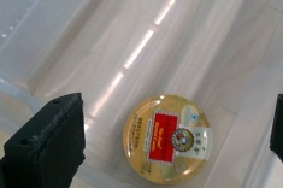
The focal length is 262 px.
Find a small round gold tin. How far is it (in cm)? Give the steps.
Position in the image: (169, 136)
Edges: (123, 139), (211, 139)
Size in the image = 211 − 123 = 88 px
Actual size ≈ 6.8 cm
Depth = focal length × actual size ÷ size in the image = 262 × 6.8 ÷ 88 = 20.2 cm
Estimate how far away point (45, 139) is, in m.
0.069
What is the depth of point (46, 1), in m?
0.271
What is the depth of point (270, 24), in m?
0.266
